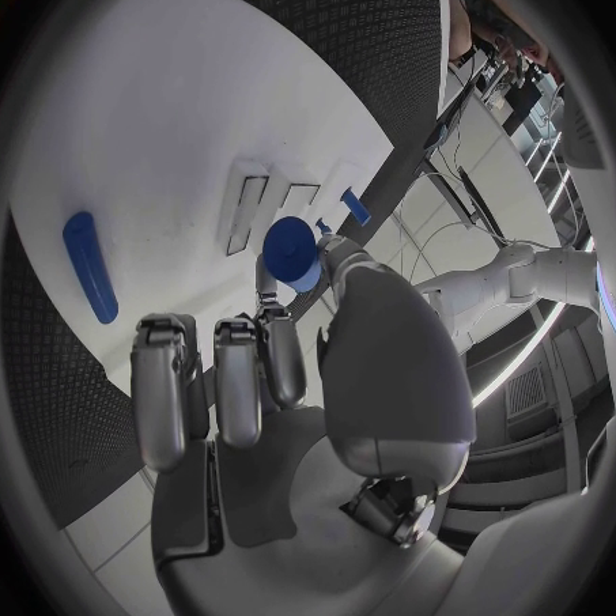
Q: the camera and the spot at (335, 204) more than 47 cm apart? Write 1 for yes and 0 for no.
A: 0
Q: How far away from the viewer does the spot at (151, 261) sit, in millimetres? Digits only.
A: 82
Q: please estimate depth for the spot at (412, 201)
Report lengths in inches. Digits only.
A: 56.1
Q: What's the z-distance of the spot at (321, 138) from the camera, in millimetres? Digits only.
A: 121
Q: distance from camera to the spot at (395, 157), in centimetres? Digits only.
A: 30.5
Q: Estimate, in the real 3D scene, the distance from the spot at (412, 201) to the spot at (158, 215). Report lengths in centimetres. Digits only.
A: 186.2
